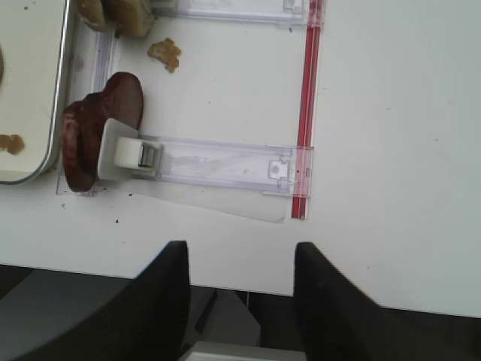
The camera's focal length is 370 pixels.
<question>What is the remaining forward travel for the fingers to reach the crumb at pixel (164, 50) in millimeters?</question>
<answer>206 millimetres.</answer>
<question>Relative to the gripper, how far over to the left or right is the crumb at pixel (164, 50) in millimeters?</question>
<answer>Left: 60 millimetres.</answer>
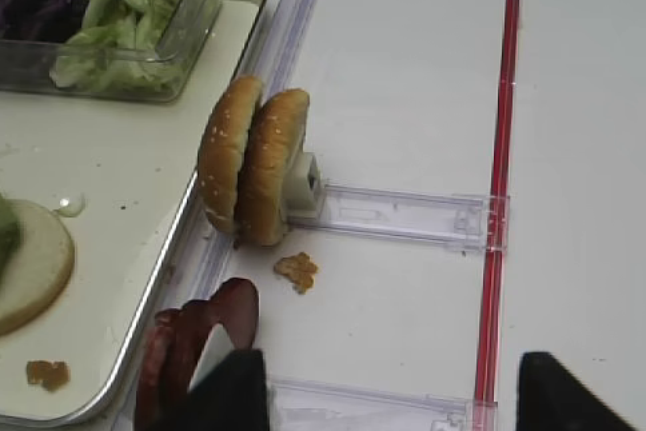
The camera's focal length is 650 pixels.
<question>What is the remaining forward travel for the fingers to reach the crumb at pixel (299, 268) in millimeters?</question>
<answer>247 millimetres.</answer>
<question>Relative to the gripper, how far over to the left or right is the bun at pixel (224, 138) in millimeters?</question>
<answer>Left: 81 millimetres.</answer>
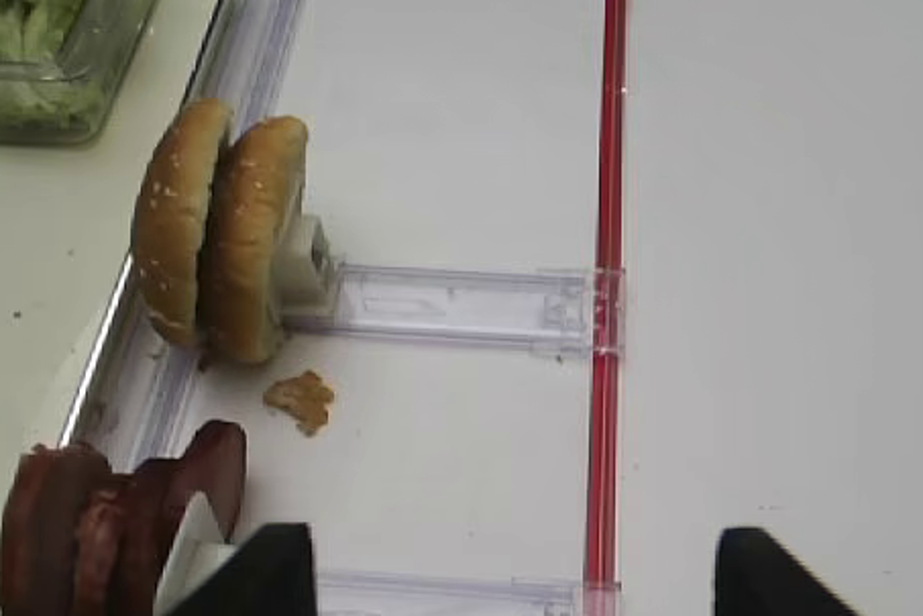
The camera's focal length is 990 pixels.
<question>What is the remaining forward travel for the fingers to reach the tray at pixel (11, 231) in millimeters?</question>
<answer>306 millimetres.</answer>
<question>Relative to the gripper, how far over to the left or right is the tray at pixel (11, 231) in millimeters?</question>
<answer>Left: 208 millimetres.</answer>
